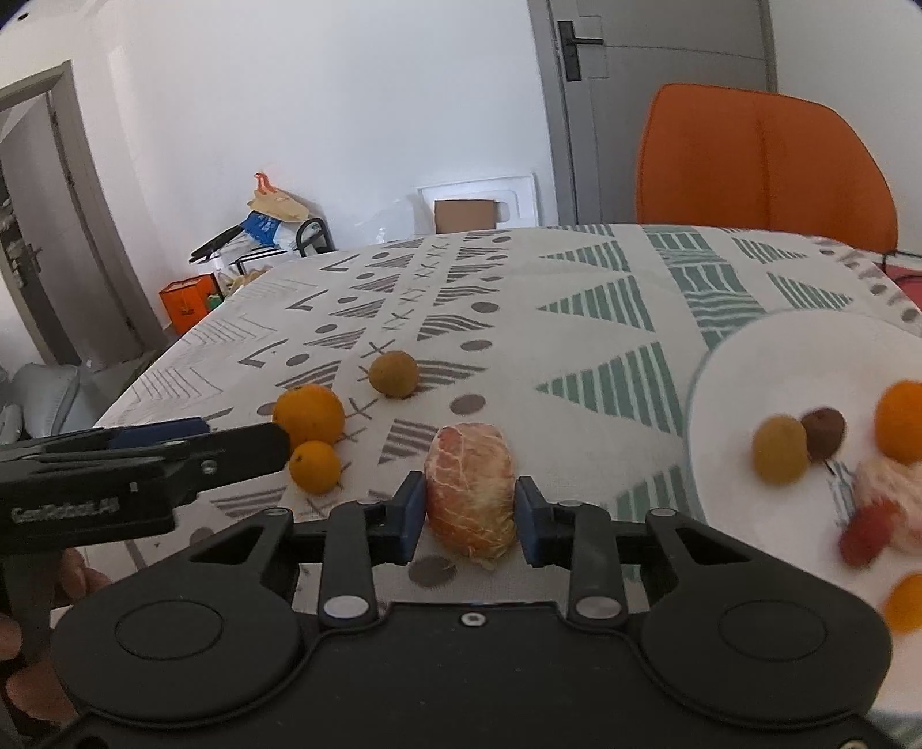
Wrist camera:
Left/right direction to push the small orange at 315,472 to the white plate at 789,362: right.
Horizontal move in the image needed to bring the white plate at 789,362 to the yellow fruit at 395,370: left.
